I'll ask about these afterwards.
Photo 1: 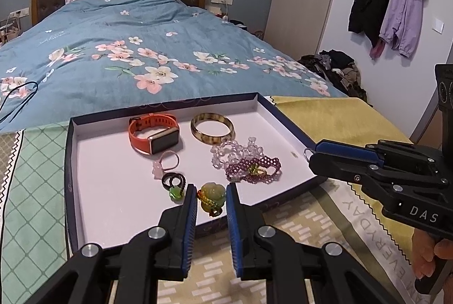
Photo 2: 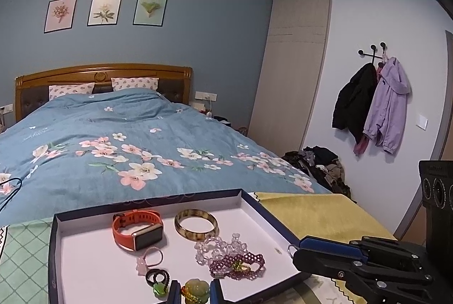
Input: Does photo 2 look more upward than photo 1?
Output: yes
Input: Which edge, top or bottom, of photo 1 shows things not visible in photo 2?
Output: bottom
